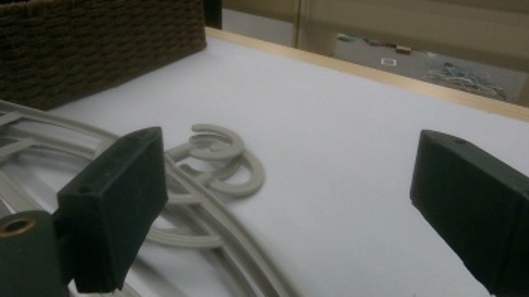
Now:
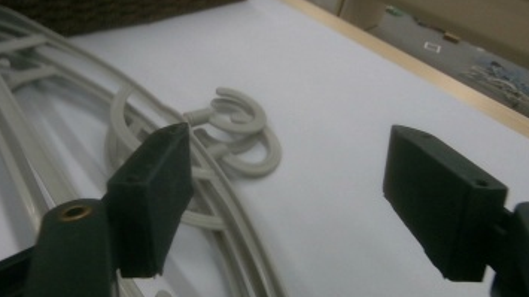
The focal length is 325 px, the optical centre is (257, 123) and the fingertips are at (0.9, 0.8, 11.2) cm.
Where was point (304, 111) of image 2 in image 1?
[279, 130]
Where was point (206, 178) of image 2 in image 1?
[195, 202]
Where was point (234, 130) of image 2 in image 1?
[214, 157]
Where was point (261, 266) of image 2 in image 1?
[272, 278]
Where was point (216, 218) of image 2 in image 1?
[213, 237]
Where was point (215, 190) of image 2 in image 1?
[206, 211]
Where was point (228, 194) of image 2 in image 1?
[221, 213]
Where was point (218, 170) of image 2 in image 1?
[207, 193]
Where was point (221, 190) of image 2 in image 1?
[213, 210]
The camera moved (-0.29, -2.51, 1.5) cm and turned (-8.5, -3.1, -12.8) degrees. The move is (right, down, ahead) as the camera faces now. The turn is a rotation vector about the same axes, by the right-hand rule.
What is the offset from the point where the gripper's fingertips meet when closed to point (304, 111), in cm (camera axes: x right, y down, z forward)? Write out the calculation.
Match in image 1: (279, 130)
Lens distortion: small
With the camera's turn undone = (279, 130) rotated by (8.5, 3.1, 12.8) degrees = (300, 89)
Shift in y = 89 - 111 = -22 px
Pixels from centre = 89 - 123 = -34 px
Depth = (focal length * move down - pixels from centre * move ahead) / shift = (325 * (-2.51) - (-34) * 1.5) / (-22) = (-815.75 - (-51)) / (-22) = -764.75 / (-22) = 34.8 cm
Right of the camera = (x - centre x) * depth / focal length = (304 - 257) * 34.8 / 325 = 5.0 cm
Down from the camera = (y - centre y) * depth / focal length = (111 - 123) * 34.8 / 325 = -1.3 cm
From the fingertips = (right, down, depth) - fingertips = (5.0, -1.3, 34.8) - (0.9, 0.8, 11.2) = (4.1, -2.1, 23.6) cm
Would the fingertips close on that exact spot? no
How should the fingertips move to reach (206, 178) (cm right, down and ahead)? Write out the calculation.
Match in image 1: (195, 202)
Lens distortion: small
With the camera's turn undone = (195, 202) rotated by (8.5, 3.1, 12.8) degrees = (204, 139)
Shift in y = 139 - 178 = -39 px
Pixels from centre = 139 - 123 = 16 px
Depth = (focal length * move down - pixels from centre * move ahead) / shift = (325 * (-2.51) - 16 * 1.5) / (-39) = (-815.75 - 24) / (-39) = -839.75 / (-39) = 21.5 cm
Right of the camera = (x - centre x) * depth / focal length = (206 - 257) * 21.5 / 325 = -3.4 cm
Down from the camera = (y - centre y) * depth / focal length = (178 - 123) * 21.5 / 325 = 3.6 cm
From the fingertips = (right, down, depth) - fingertips = (-3.4, 3.6, 21.5) - (0.9, 0.8, 11.2) = (-4.3, 2.8, 10.3) cm
Would the fingertips close on that exact spot? no
